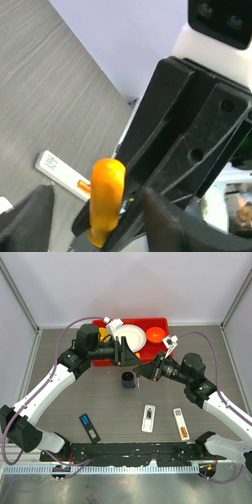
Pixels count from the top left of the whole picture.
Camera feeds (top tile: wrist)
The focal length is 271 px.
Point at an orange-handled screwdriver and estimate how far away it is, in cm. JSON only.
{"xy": [106, 193], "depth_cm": 12.6}
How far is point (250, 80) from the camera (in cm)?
15.9
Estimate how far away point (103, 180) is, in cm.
12.1
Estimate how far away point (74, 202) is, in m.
0.545
